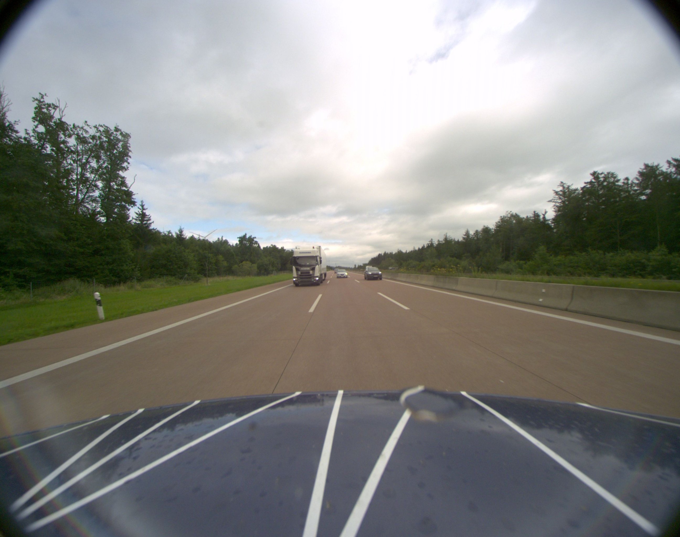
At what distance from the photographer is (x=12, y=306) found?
18374 mm

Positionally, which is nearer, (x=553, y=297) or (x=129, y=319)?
(x=553, y=297)

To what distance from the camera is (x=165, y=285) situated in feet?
114

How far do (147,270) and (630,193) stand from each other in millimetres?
110215

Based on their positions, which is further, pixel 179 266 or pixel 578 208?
pixel 578 208

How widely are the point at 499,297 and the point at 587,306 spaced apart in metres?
3.62

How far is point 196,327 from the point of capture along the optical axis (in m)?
7.37

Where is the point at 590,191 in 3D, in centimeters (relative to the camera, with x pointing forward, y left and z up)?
(5807, -6049, 1939)

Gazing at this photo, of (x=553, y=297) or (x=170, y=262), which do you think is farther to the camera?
(x=170, y=262)

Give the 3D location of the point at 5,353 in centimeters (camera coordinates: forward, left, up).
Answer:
(540, 759, -187)

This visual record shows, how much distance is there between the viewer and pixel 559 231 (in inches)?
2721

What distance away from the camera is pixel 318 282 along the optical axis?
872 inches

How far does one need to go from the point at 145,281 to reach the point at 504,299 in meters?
46.7

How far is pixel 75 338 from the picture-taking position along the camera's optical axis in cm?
658

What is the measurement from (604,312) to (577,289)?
4.28 feet

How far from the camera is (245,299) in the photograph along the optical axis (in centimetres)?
1405

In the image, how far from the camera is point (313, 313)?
30.6 feet

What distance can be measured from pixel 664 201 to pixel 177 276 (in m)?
105

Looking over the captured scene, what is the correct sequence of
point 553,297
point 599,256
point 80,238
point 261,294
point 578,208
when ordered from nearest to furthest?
point 553,297 < point 261,294 < point 80,238 < point 599,256 < point 578,208

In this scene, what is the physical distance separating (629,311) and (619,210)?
79.1 metres

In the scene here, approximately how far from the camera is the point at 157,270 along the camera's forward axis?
148 feet

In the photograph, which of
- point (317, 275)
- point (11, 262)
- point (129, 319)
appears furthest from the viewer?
point (11, 262)

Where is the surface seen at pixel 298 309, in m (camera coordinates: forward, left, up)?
(10.07, 1.82, -1.62)
